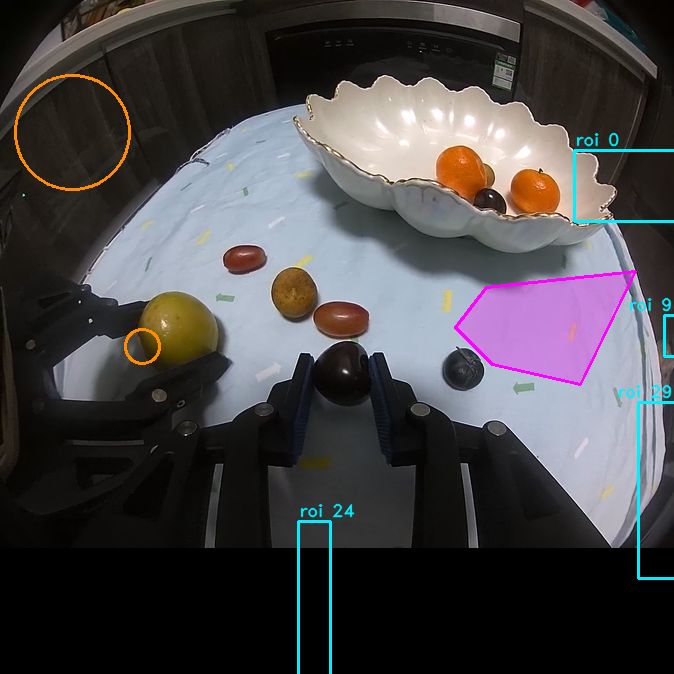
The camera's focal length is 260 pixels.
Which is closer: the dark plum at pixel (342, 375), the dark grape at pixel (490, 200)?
the dark plum
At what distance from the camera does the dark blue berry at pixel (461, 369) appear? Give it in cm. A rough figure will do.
around 11 centimetres
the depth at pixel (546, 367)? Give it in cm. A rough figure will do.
around 11 centimetres
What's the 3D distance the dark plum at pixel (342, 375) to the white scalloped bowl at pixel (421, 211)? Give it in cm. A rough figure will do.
around 9 centimetres
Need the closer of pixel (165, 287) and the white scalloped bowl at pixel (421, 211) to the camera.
the white scalloped bowl at pixel (421, 211)
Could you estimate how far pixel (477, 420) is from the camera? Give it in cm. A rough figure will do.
around 11 centimetres
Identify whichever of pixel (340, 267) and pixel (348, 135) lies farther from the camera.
pixel (348, 135)
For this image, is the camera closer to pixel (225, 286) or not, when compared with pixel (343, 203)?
yes
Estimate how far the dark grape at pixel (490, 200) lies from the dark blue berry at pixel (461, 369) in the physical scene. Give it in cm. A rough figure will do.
around 12 centimetres
